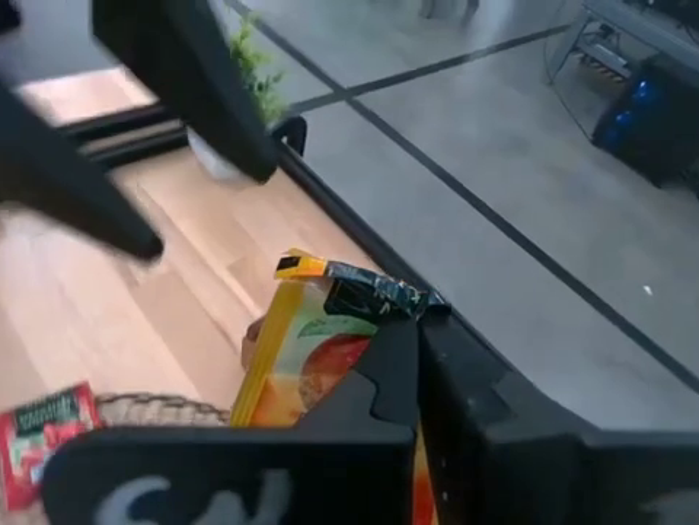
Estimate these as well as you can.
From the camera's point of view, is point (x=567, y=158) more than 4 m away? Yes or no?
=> no
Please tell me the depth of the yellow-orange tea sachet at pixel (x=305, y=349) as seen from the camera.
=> 0.12 m
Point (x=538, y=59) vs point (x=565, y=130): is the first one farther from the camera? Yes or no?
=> yes
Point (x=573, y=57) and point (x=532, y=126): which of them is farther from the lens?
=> point (x=573, y=57)
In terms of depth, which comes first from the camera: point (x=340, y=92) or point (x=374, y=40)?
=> point (x=340, y=92)
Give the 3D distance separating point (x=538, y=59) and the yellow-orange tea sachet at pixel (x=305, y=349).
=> 3.25 m
